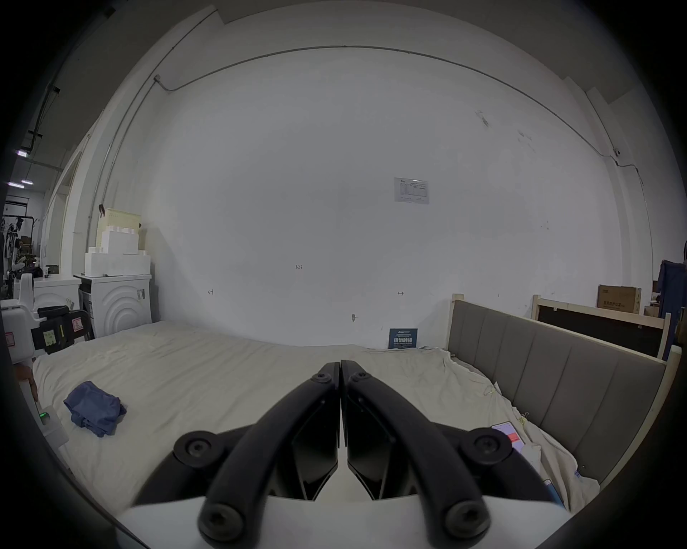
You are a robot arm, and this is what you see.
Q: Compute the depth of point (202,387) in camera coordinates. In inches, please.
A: 21.4 inches from the camera.
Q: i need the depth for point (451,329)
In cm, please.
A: Point (451,329) sits about 103.1 centimeters away.
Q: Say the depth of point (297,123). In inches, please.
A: Close to 45.9 inches.
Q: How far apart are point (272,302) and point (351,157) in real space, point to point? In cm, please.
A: roughly 104.2 centimeters
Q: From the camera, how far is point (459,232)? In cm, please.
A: 115.0 centimeters or so.
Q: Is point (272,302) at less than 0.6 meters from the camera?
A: no
